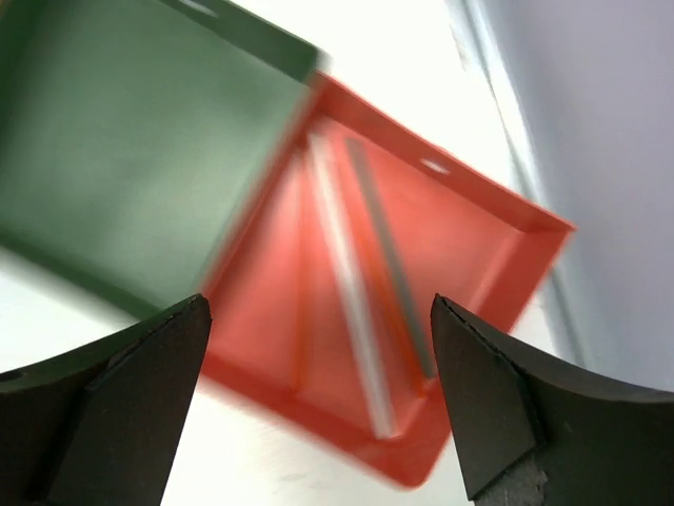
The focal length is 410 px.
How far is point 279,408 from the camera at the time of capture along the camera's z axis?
0.29 m

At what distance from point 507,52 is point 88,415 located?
36.2 centimetres

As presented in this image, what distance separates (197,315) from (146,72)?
248 mm

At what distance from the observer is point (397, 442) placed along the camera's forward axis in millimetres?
319

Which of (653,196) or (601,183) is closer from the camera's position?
(653,196)

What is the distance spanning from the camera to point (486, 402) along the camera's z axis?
0.317 ft

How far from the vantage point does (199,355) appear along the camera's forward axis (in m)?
0.14

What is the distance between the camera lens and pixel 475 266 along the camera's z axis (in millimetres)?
322

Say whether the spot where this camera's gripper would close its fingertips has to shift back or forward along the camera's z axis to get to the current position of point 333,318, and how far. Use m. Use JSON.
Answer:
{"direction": "forward", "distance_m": 0.167}

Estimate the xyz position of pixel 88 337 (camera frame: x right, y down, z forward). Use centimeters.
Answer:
(-18.8, 5.9, 31.0)

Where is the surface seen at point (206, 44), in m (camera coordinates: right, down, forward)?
(-0.097, -0.159, 0.303)

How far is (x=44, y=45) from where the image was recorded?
27.7cm

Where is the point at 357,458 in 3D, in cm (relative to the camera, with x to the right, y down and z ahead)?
(1.4, 13.7, 28.4)

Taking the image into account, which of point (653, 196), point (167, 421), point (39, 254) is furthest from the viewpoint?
point (39, 254)

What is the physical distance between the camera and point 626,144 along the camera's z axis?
274 millimetres

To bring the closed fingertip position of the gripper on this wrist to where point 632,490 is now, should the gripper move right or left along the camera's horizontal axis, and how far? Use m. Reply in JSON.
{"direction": "right", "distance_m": 0.045}

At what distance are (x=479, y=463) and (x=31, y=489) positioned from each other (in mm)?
93

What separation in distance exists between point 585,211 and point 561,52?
0.12m

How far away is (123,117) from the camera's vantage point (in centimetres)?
30.4

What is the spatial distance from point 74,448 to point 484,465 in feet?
0.28

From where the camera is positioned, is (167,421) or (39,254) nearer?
(167,421)

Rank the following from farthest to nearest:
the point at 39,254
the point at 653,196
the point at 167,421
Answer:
the point at 39,254
the point at 653,196
the point at 167,421

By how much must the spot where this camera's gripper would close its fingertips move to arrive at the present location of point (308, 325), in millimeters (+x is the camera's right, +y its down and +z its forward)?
(-16, 34, 166)

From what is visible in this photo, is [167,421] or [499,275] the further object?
[499,275]

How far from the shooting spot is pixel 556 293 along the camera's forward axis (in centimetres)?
32.9

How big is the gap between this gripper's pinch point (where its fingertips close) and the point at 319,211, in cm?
17.2

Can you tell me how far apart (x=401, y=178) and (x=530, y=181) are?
0.332 ft
